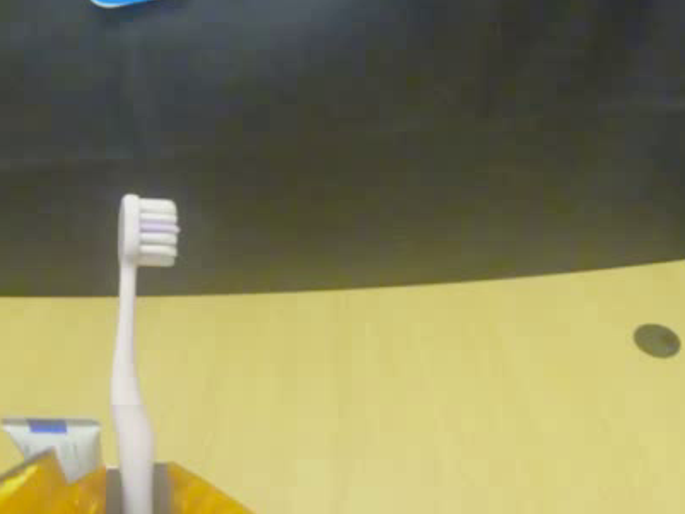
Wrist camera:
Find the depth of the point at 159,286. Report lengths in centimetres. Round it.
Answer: Roughly 61cm from the viewpoint.
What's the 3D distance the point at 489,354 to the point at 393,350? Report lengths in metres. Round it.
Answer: Just about 0.09m.
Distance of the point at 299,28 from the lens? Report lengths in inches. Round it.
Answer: Depth: 18in.
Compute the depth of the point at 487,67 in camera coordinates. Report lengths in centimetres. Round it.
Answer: About 47cm.
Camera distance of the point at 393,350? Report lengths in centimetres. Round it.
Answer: 51cm, roughly.
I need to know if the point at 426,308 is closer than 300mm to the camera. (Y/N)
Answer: N.
